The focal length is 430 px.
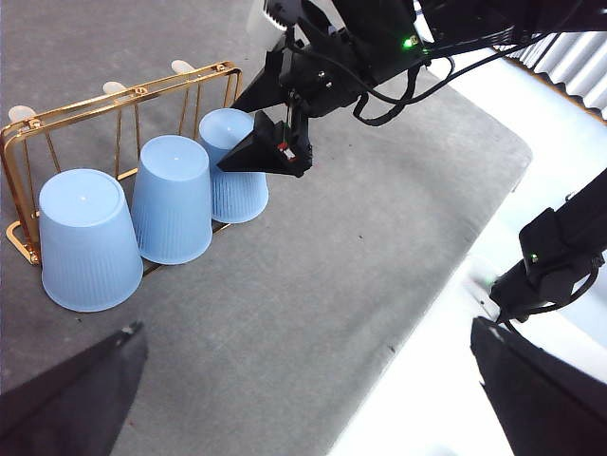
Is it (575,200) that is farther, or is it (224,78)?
(224,78)

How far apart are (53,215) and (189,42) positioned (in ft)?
1.79

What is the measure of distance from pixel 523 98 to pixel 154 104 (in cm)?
309.8

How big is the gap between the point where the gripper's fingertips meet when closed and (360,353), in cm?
38.2

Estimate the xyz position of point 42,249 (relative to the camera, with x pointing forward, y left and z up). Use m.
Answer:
(0.344, 0.213, -0.017)

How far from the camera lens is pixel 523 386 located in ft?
0.32

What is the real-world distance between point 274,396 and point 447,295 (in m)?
0.28

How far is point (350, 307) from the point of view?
51.9cm

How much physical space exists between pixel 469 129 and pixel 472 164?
4.46 inches

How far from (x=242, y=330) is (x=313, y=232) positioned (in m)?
0.17

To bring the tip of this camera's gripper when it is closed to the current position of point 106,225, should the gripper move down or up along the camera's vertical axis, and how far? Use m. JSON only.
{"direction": "up", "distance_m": 0.032}

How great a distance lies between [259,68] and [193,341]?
1.712ft

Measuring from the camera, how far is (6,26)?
0.63m

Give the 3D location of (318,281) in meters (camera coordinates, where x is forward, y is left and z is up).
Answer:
(0.528, -0.009, -0.065)

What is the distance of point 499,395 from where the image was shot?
0.350 feet

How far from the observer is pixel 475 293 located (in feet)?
1.96

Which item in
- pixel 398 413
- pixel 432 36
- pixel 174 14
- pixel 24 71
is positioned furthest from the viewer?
pixel 174 14

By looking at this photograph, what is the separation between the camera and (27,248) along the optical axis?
17.25 inches

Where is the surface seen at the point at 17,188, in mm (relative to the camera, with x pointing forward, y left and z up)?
(342, 232, 31)

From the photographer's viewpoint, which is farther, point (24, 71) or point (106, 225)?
point (24, 71)

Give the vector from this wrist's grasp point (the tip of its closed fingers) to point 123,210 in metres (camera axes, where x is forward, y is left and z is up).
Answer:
(0.210, 0.145, 0.043)

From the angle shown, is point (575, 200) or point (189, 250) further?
point (575, 200)

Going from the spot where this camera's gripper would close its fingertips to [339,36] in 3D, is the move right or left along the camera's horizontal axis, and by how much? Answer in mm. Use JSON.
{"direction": "right", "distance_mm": 22}

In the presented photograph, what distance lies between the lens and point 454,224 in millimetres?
676

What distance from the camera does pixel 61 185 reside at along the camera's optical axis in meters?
0.32

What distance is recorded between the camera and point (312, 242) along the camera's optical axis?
1.847ft

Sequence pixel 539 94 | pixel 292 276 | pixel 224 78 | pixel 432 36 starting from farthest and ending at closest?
1. pixel 539 94
2. pixel 224 78
3. pixel 292 276
4. pixel 432 36
